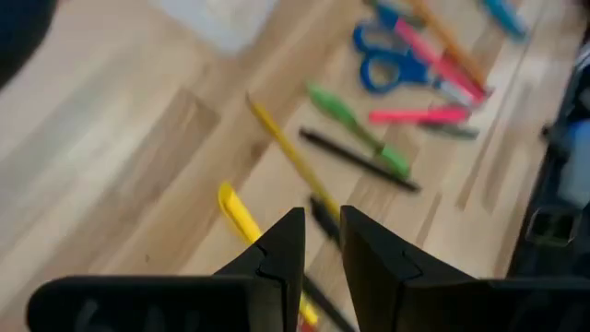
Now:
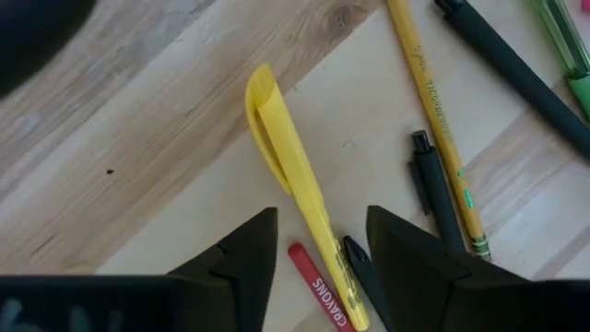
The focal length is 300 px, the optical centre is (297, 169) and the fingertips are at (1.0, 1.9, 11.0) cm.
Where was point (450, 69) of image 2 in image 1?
[318, 162]
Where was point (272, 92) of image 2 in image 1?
[231, 194]
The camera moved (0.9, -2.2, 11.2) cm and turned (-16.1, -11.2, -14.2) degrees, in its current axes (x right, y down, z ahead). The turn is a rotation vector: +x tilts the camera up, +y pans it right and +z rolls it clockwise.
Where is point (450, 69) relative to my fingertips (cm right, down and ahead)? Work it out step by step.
Match in image 1: (318, 162)
Lens distortion: small
Corrected for the turn = (318, 162) rotated by (16.1, 11.2, 14.2) degrees = (393, 87)
Parallax in x = 393 - 450 = -57 px
Pixels from centre = 393 - 297 = 96 px
Depth = (focal length * move right - pixels from centre * move ahead) / parallax = (300 * 0.9 - 96 * 11.2) / (-57) = (270 - 1075.2) / (-57) = -805.2 / (-57) = 14.1 cm
Right of the camera = (x - centre x) * depth / focal length = (450 - 297) * 14.1 / 300 = 7.2 cm
Down from the camera = (y - centre y) * depth / focal length = (69 - 169) * 14.1 / 300 = -4.7 cm
Offset = (right, down, depth) - fingertips = (7.2, -4.7, 14.1) - (1.0, 1.9, 11.0) = (6.2, -6.6, 3.1) cm
Would the fingertips close on that exact spot? no
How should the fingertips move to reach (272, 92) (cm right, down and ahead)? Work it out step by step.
Match in image 1: (231, 194)
Lens distortion: small
Corrected for the turn = (231, 194) rotated by (16.1, 11.2, 14.2) degrees = (296, 100)
Parallax in x = 296 - 272 = 24 px
Pixels from centre = 296 - 297 = -1 px
Depth = (focal length * move right - pixels from centre * move ahead) / parallax = (300 * 0.9 - (-1) * 11.2) / 24 = (270 - (-11.2)) / 24 = 281.2 / 24 = 11.7 cm
Right of the camera = (x - centre x) * depth / focal length = (272 - 297) * 11.7 / 300 = -1.0 cm
Down from the camera = (y - centre y) * depth / focal length = (92 - 169) * 11.7 / 300 = -3.0 cm
Offset = (right, down, depth) - fingertips = (-1.0, -3.0, 11.7) - (1.0, 1.9, 11.0) = (-2.0, -4.9, 0.7) cm
Would the fingertips close on that exact spot? no
